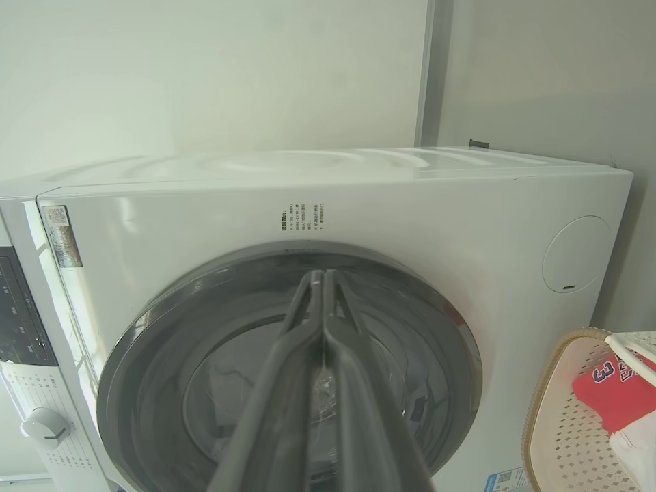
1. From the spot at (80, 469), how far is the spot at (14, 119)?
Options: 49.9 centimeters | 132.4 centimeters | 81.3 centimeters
81.3 centimeters
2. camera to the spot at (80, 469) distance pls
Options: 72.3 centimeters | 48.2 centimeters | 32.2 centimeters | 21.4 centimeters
48.2 centimeters
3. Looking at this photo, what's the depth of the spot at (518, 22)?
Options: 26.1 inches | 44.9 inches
26.1 inches
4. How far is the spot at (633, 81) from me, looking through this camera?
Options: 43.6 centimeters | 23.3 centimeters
43.6 centimeters
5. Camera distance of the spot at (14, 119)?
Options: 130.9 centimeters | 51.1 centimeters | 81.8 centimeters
81.8 centimeters
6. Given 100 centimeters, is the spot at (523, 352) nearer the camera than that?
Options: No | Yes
Yes
